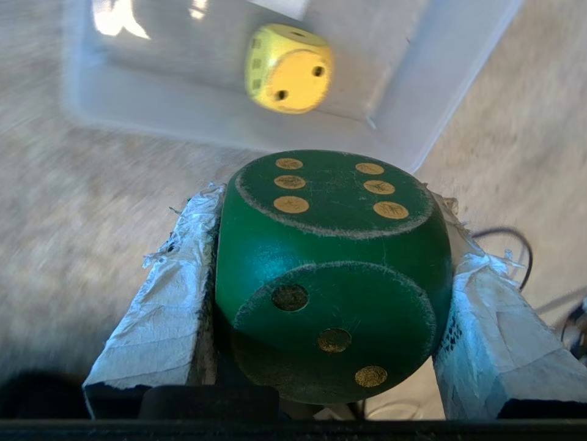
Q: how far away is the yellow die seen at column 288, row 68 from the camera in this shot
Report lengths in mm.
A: 271 millimeters
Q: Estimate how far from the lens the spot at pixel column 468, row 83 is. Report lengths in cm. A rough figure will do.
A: 30 centimeters
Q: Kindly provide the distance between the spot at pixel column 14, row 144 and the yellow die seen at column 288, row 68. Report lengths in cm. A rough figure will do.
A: 21 centimeters
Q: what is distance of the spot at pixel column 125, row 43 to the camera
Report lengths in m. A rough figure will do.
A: 0.27 meters
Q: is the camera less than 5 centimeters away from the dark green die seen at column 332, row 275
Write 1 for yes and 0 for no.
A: 0
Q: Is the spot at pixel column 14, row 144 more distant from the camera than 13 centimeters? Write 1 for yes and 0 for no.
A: 1
